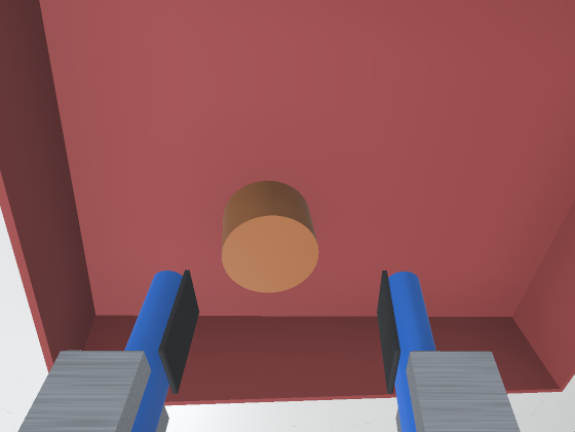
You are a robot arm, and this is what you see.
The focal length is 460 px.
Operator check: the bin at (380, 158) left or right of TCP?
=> Right.
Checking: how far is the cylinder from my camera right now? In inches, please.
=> 6.9 inches.
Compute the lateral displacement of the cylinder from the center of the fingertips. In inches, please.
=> Left by 0.3 inches.
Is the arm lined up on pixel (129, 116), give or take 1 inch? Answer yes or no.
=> No.
